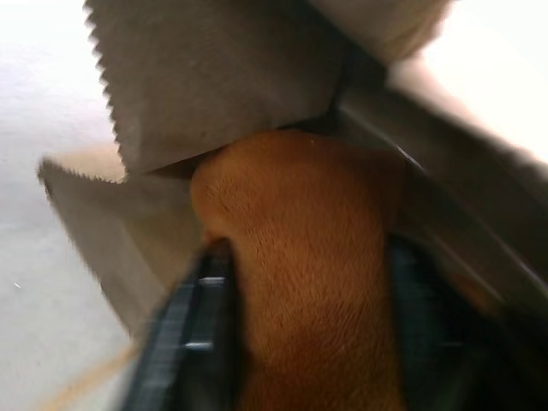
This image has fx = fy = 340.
Prompt: Ranking the point at (x=207, y=383) and the point at (x=142, y=167) by distance from the camera, which comes out farther?
Response: The point at (x=142, y=167)

Prompt: What distance separates the point at (x=232, y=390) from the camera?
Response: 68 mm

Prompt: What is the true 3D distance from the point at (x=259, y=251) to the point at (x=232, y=390)?
Response: 29 mm

Prompt: Length of the straight line joining the point at (x=207, y=383) and the orange-brown plush toy seen at (x=308, y=257)?
Response: 32 mm

